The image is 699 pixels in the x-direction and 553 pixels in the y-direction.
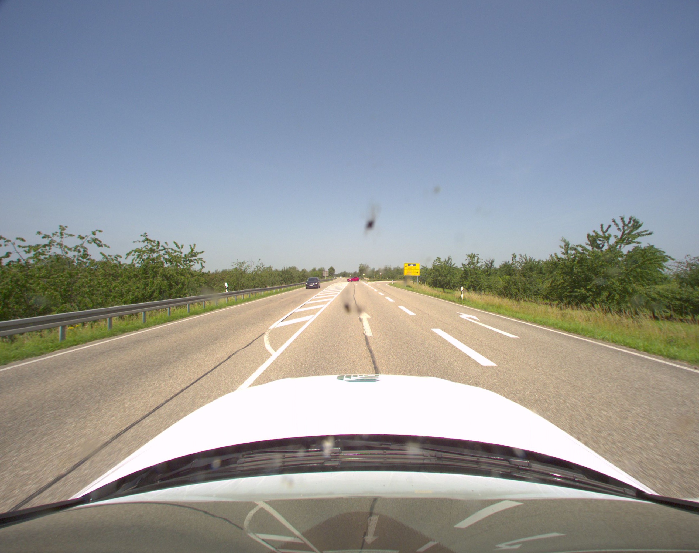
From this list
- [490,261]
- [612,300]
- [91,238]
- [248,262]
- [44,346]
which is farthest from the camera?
[490,261]

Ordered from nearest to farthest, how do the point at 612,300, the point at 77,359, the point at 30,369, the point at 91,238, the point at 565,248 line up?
the point at 30,369 → the point at 77,359 → the point at 91,238 → the point at 612,300 → the point at 565,248

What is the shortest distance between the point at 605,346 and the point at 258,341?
327 inches

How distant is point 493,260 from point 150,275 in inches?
2582

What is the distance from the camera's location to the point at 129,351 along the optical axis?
5.87 m

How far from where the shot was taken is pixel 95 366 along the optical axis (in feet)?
16.0

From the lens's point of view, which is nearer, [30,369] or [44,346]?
[30,369]

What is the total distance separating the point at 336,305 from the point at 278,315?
4212mm

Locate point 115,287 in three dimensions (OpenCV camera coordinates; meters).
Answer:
(-17.54, 0.91, 19.22)

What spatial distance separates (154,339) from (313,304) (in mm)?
9057

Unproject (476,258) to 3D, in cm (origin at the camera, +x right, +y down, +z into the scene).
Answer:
(1738, -227, 3722)

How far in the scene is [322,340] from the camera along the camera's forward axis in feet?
21.7

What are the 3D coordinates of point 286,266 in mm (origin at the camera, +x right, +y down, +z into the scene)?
(-17399, -1993, 66816)

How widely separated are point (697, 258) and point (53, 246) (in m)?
60.3

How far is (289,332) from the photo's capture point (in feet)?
24.6

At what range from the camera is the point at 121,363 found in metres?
5.05

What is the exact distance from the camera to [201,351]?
5.83m

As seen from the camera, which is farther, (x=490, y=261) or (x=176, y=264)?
(x=490, y=261)

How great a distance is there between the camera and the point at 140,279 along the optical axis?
21524mm

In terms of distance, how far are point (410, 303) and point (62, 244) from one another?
20.8 meters

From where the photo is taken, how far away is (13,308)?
1192cm

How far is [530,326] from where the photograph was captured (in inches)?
334

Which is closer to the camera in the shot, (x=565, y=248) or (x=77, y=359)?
(x=77, y=359)
